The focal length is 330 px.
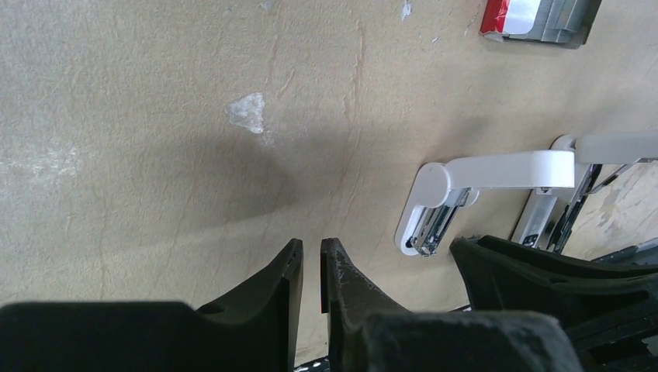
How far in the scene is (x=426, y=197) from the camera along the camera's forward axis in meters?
0.191

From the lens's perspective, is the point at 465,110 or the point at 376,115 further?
the point at 465,110

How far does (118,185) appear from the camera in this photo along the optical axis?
13.0 centimetres

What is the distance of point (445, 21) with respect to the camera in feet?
0.528

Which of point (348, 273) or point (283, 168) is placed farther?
point (283, 168)

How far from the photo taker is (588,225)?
13.33 inches

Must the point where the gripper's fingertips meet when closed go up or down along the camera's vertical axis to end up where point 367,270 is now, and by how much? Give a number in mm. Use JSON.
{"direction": "down", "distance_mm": 28}

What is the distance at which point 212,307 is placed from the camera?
2.86 inches

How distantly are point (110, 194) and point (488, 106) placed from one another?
201mm

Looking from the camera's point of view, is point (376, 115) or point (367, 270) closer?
point (376, 115)

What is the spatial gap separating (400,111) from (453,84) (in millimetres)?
35

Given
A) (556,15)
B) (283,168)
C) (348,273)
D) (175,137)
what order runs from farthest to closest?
(556,15)
(283,168)
(175,137)
(348,273)

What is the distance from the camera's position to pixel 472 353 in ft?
0.099

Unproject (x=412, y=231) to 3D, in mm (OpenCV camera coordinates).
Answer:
(49, 26, 207)

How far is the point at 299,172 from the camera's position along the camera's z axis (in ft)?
0.537

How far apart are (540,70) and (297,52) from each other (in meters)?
0.160

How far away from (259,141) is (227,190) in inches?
1.05

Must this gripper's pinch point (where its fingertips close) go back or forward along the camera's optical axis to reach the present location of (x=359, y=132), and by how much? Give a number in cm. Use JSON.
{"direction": "forward", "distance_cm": 2.0}

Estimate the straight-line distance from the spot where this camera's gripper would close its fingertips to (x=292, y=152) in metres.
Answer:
0.045

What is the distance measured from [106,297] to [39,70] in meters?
0.098

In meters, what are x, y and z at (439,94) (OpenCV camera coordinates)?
(0.057, -0.051, 0.179)

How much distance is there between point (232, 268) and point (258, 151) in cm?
6.5

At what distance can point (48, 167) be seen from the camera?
118 mm

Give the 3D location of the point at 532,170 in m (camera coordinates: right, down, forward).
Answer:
(0.084, -0.008, 0.140)

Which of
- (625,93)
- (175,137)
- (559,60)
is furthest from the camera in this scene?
(625,93)

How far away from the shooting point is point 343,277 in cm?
9.6

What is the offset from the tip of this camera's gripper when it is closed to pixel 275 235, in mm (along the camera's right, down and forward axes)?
(-23, -1, 26)
